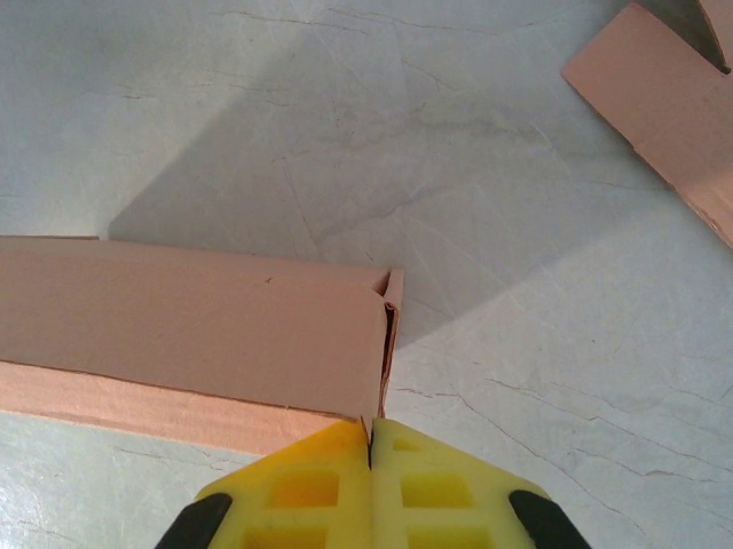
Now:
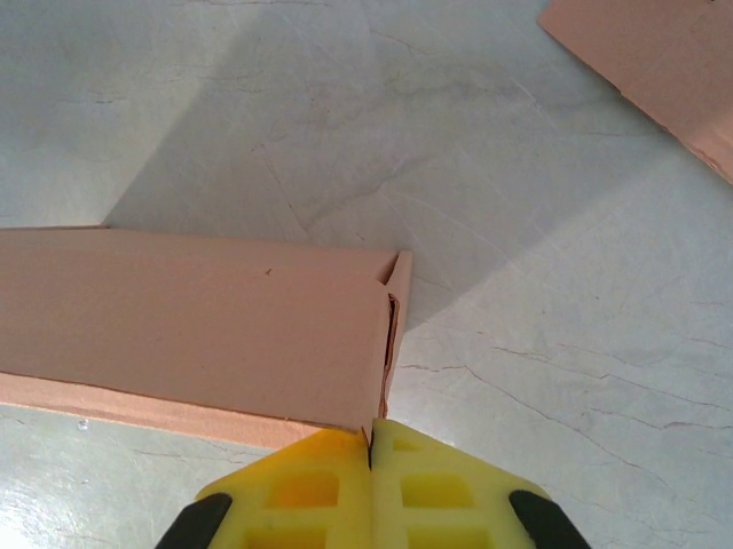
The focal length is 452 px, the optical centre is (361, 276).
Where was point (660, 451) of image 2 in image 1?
[640, 498]
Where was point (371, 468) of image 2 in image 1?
on the gripper
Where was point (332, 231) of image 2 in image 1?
[343, 248]
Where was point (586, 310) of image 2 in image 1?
[582, 352]
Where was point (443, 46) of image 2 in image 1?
[470, 84]
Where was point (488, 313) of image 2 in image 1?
[486, 345]
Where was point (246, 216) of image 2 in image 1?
[259, 224]
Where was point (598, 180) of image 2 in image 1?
[604, 228]
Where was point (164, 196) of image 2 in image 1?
[180, 195]
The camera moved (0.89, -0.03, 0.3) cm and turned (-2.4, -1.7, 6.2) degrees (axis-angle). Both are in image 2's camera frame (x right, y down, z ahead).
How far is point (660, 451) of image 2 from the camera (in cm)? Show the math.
Match in image 1: (640, 498)
Lens distortion: small
With the camera's turn undone = (640, 498) rotated by (2.4, 1.7, -6.2) degrees = (675, 447)
Disparity in x = 675 - 660 = 15 px
Pixels from centre = 675 - 361 = 314 px
Depth = (focal length × move right - pixels from centre × move ahead) / disparity = (452 × 0.89 - 314 × 0.3) / 15 = (402.28 - 94.2) / 15 = 308.08 / 15 = 20.5 cm
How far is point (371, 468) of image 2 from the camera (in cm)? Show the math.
Match in image 1: it moves with the camera, so can't triangulate
Depth by eye ≈ 7.0 cm
